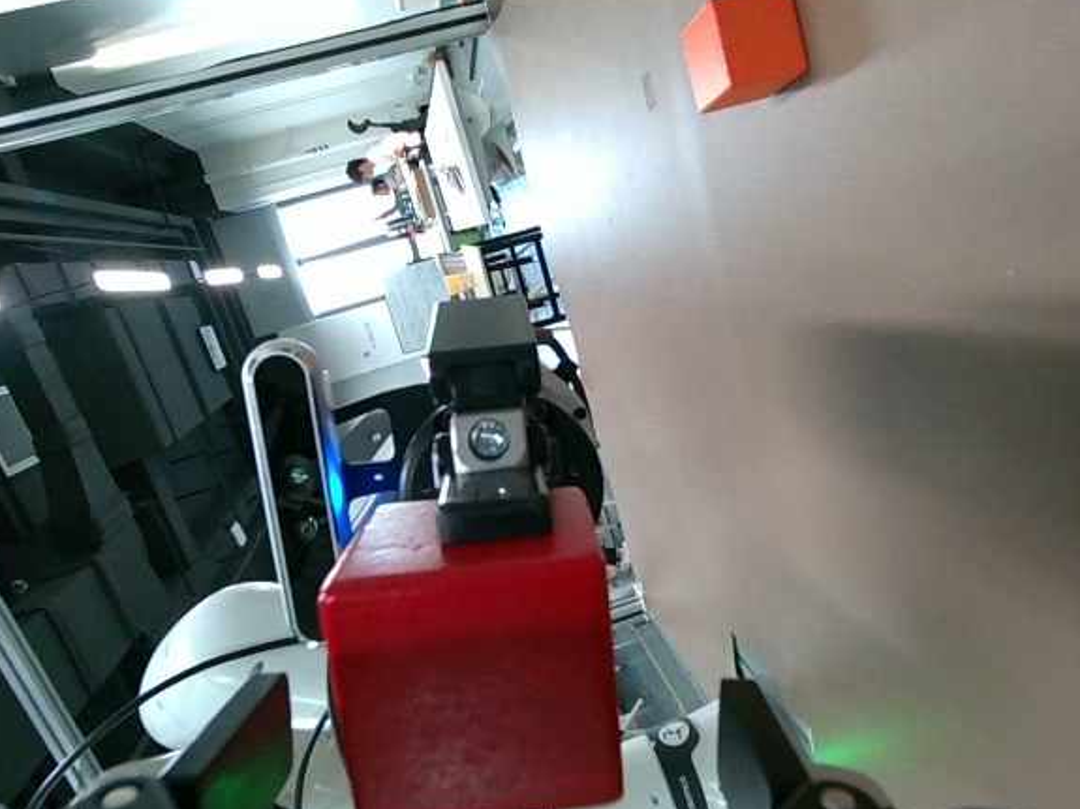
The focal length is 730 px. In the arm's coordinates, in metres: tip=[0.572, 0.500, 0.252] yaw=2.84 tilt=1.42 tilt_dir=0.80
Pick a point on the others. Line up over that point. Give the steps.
Others: at (746, 45)
Where the gripper would land: right of the image
Error right in the image ≈ -0.282 m
Error up in the image ≈ -0.115 m
Image right, in the arm's axes = (cos(yaw), sin(yaw)) = (cos(2.84), sin(2.84)) = (-0.955, 0.297)
Image up, in the arm's axes = (-sin(yaw), cos(yaw)) = (-0.297, -0.955)
Move = error right × image right + error up × image up = -0.282 × (-0.955, 0.297) + (-0.115) × (-0.297, -0.955) = (0.303, 0.026) m
New position = tip + move = (0.572, 0.500) + (0.303, 0.026) = (0.875, 0.526) m
Distance to move = √(0.303² + 0.026²) = 0.304 m
Lined up already (within 0.02 m)? 0.304 ≥ 0.02, so no
